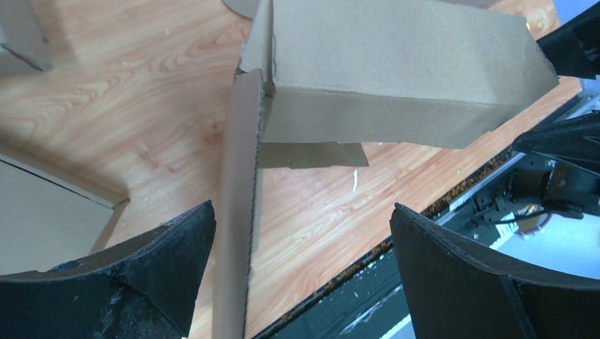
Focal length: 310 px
(1) How far off is the surface at 516,290 from the surface at 65,121?
[A] 92 mm
[B] 202 mm
[C] 440 mm
[D] 42 mm
Solution: [C] 440 mm
(2) depth of the surface at 408,81
[A] 109 mm
[B] 187 mm
[C] 553 mm
[D] 322 mm
Solution: [B] 187 mm
(3) Could you figure out which of the surface at 287,211 and the surface at 516,290 is farther away?
[A] the surface at 516,290
[B] the surface at 287,211
Solution: [B] the surface at 287,211
(4) Give the depth of the surface at 65,121 relative to the camera.
[A] 351 mm
[B] 653 mm
Solution: [A] 351 mm
(5) Give the 3D distance separating the surface at 408,81 and the surface at 436,303.
[A] 50 mm
[B] 135 mm
[C] 82 mm
[D] 30 mm
Solution: [B] 135 mm
